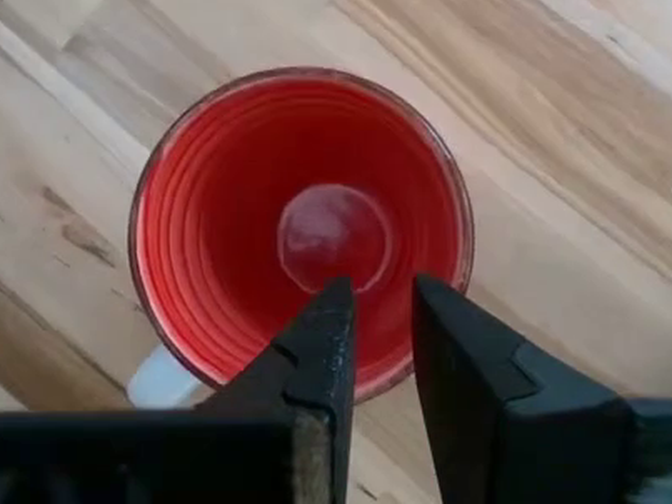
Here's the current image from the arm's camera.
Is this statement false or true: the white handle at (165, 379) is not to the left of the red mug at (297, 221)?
false
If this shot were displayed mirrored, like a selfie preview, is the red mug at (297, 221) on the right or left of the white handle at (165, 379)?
left
